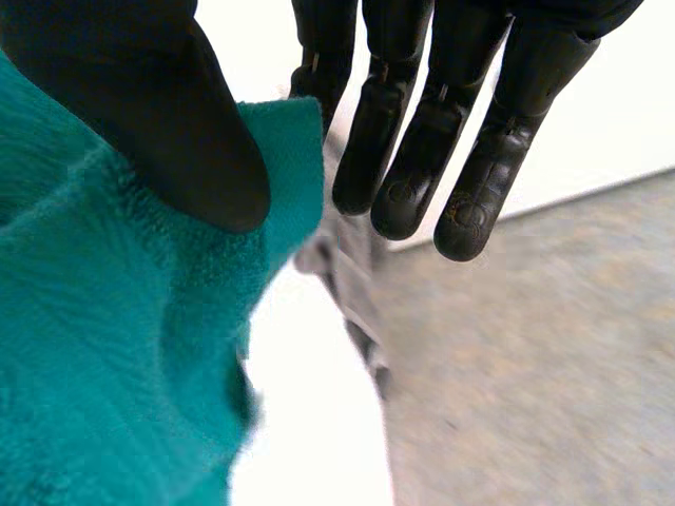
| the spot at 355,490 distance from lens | 42.4 cm |
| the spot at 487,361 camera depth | 63.8 cm |
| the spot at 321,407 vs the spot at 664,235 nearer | the spot at 321,407 |
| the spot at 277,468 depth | 28.4 cm |
